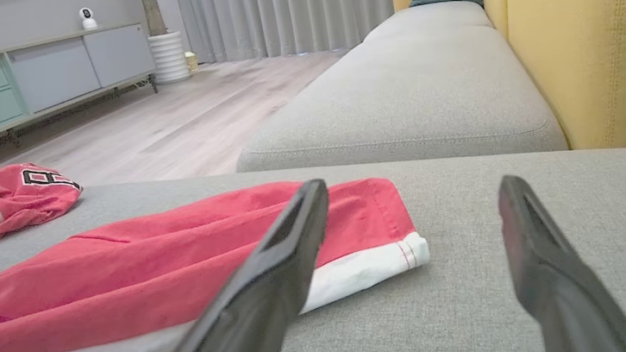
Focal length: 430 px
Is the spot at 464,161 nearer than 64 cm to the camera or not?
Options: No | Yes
Yes
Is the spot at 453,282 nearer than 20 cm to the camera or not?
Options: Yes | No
No
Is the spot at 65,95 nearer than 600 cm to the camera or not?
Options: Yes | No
Yes
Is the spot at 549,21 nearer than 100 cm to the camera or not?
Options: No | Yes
Yes
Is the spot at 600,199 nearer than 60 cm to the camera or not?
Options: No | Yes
Yes
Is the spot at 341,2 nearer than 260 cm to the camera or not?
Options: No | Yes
No
